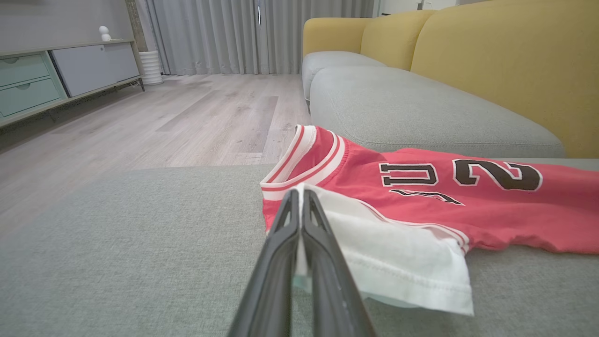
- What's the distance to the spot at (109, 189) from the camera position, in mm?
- 299 millimetres.
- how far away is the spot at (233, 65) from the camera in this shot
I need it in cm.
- 320.9 centimetres.
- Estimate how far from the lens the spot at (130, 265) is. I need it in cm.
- 18.3 centimetres.
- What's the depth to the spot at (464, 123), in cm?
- 53.0 centimetres.
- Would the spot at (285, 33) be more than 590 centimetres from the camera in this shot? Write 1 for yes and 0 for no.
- 0
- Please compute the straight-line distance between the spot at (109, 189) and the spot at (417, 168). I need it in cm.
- 38.9 centimetres.
